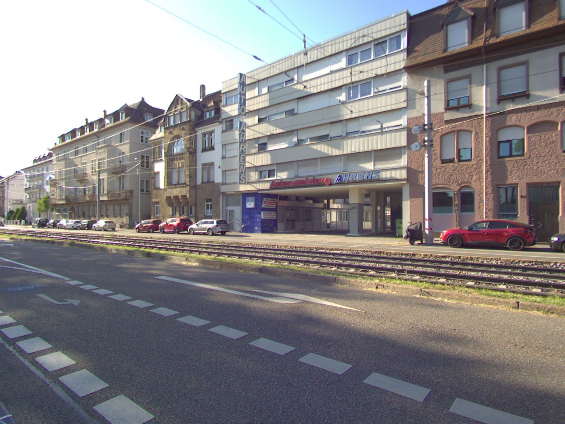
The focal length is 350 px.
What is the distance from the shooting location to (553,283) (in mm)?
8268

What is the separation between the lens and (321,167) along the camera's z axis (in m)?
30.4

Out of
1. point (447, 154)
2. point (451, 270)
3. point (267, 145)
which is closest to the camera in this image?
point (451, 270)

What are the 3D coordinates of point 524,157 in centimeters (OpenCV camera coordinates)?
(1413, -314, 2183)

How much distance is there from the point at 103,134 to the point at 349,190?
43.6 meters

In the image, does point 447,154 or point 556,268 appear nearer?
point 556,268

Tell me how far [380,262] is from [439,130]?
51.9ft

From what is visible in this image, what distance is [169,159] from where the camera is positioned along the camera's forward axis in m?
42.5

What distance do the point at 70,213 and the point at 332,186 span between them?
5472 centimetres

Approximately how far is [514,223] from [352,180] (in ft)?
39.0

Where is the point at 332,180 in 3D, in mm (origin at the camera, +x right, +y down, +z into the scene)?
(4059, -2494, 29368)

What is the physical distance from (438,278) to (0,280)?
10.8 metres

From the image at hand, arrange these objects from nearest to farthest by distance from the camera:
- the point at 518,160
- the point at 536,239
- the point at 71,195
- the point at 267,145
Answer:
1. the point at 536,239
2. the point at 518,160
3. the point at 267,145
4. the point at 71,195

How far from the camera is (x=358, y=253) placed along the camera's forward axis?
50.3ft

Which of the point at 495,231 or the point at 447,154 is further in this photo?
the point at 447,154

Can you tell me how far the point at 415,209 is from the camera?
25.5m

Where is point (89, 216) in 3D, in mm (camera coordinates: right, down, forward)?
(-33438, 778, 58559)

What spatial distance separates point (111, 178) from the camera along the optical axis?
2091 inches

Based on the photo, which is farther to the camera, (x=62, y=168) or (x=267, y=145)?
(x=62, y=168)

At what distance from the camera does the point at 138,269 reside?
9129 mm

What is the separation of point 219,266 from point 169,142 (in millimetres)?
36424

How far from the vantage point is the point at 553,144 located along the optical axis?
21023mm

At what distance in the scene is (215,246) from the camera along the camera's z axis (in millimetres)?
19860
